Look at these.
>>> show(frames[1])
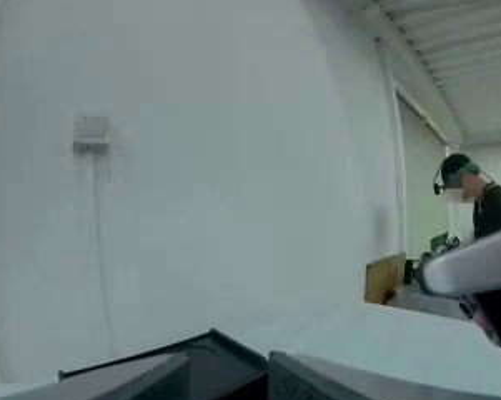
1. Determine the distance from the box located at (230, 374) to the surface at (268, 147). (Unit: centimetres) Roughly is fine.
77 centimetres
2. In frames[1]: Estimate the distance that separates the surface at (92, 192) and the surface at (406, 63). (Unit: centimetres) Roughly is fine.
303 centimetres
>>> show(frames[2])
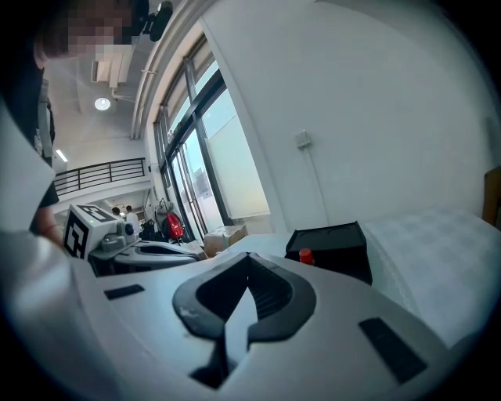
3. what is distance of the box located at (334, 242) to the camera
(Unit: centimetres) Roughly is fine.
31 centimetres
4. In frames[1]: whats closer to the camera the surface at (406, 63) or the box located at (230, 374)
the box located at (230, 374)
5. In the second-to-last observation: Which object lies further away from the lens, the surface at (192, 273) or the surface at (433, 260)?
the surface at (192, 273)
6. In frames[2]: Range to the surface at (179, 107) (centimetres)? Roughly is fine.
209 centimetres
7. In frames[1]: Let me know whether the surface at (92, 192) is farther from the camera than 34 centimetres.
yes
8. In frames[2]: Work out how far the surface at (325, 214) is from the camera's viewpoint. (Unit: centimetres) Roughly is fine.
65 centimetres
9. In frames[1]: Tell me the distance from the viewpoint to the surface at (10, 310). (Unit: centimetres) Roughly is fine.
37 centimetres
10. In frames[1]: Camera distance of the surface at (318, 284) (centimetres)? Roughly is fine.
107 centimetres
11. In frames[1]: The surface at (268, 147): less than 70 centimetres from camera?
no
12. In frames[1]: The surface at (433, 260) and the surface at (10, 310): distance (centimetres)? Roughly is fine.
70 centimetres
